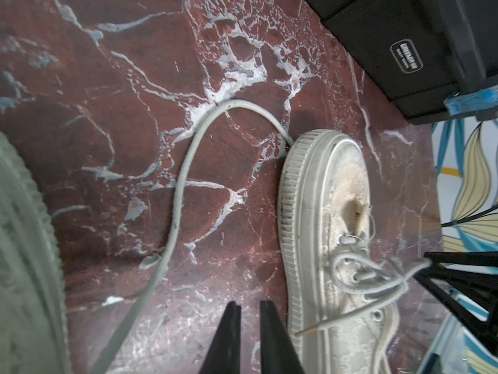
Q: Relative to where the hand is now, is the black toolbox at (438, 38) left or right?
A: right
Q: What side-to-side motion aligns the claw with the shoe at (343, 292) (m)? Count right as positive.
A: +0.072
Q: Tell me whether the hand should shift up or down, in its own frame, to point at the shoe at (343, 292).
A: down
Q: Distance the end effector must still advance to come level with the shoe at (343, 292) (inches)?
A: 2.2
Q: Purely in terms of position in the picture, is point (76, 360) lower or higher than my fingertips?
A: lower
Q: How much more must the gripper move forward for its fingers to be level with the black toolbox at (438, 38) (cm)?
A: 22.8
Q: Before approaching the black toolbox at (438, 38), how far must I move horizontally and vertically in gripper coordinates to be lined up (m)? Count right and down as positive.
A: +0.209, -0.106
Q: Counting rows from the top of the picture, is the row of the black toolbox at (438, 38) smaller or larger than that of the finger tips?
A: smaller
